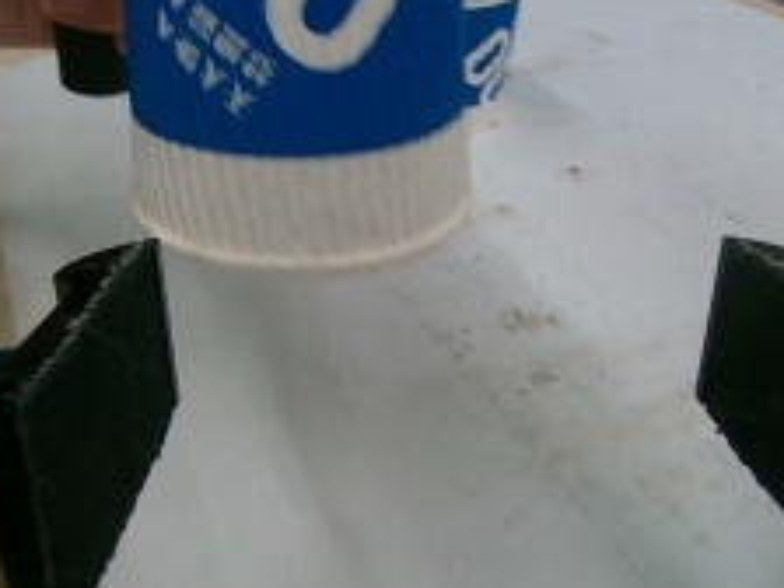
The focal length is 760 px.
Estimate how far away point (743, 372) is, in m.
0.099
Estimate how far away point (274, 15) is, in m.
0.127
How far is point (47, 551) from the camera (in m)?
0.073
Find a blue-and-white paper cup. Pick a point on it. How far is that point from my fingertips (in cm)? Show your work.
Where the fingertips would meet: pixel (437, 372), depth ≈ 11.2 cm
Blue-and-white paper cup: pixel (292, 5), depth ≈ 12.6 cm
Forward = object depth - fingertip depth = 12.6 - 11.2 = 1.4 cm
Right of the fingertips ≈ -2.3 cm
Down from the fingertips ≈ -6.0 cm
Straight-line distance = sqrt(forward^2 + right^2 + down^2) = sqrt(1.4^2 + (-2.3)^2 + (-6.0)^2) = 6.6 cm
